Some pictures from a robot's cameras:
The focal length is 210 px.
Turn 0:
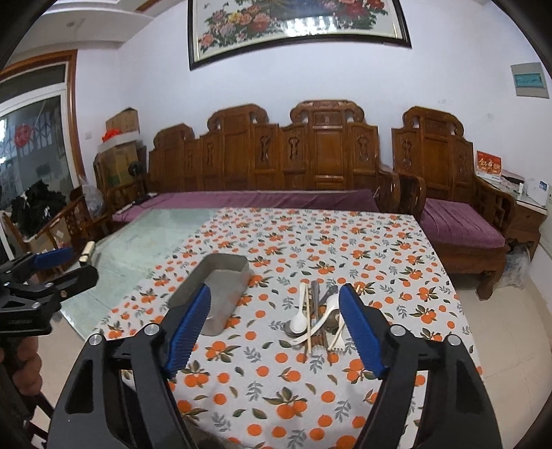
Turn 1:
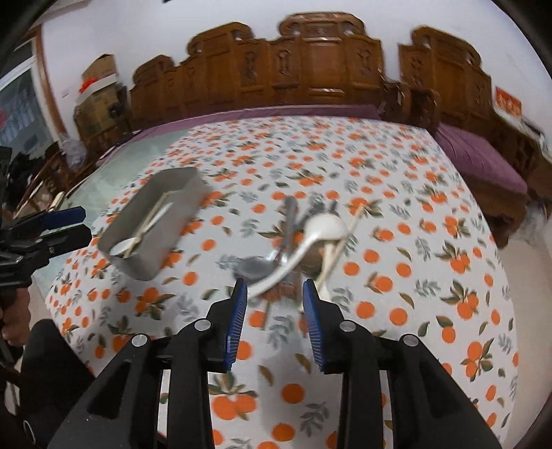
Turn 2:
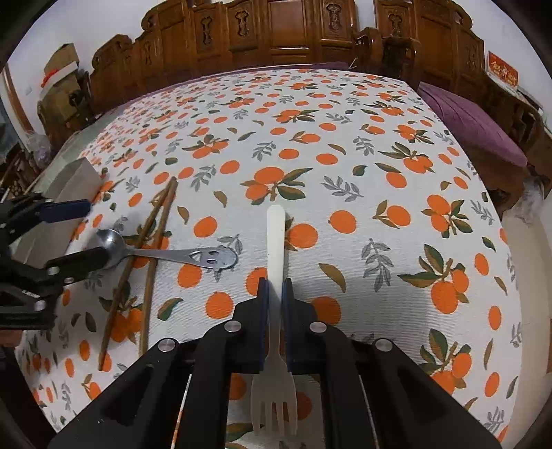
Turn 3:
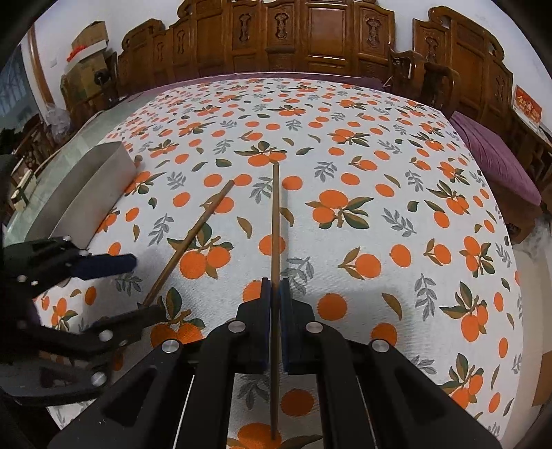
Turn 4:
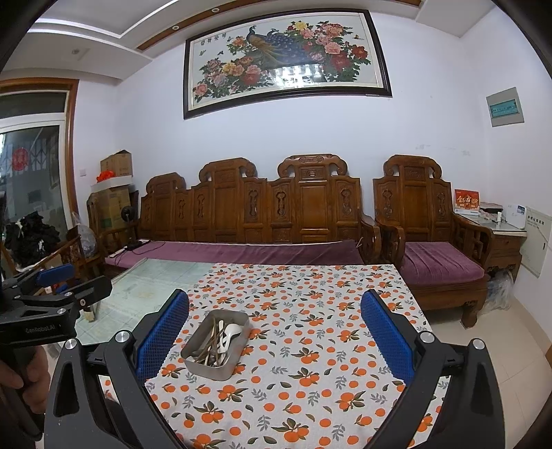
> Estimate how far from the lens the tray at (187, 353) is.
The tray at (187, 353) sits about 429 mm away.
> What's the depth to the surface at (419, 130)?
Depth: 1238 mm.
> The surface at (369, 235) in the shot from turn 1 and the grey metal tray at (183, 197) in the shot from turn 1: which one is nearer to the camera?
It looks like the surface at (369, 235) in the shot from turn 1 is nearer.
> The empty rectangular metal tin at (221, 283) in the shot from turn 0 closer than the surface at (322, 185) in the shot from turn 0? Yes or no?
Yes.
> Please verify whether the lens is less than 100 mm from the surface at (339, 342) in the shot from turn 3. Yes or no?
Yes.
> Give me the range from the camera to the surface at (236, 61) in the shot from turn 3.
Its depth is about 924 mm.
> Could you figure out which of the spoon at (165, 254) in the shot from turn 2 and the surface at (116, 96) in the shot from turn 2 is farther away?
Farther: the surface at (116, 96) in the shot from turn 2
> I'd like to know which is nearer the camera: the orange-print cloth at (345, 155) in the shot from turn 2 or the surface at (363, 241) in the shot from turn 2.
That's the surface at (363, 241) in the shot from turn 2.
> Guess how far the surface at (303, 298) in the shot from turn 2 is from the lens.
It's roughly 128 mm from the lens.
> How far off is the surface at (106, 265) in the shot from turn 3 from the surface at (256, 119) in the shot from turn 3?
~291 mm
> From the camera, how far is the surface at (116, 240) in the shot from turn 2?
Roughly 163 mm from the viewpoint.
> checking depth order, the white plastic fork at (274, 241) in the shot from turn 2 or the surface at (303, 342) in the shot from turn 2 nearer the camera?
Should be the surface at (303, 342) in the shot from turn 2.
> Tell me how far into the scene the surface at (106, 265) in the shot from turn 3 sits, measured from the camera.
Depth: 128 mm.
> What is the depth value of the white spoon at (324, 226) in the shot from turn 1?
I'd say 251 mm.
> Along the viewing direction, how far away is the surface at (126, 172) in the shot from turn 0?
Roughly 1679 mm.
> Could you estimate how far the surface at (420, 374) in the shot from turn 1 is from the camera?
I'd say 46 mm.
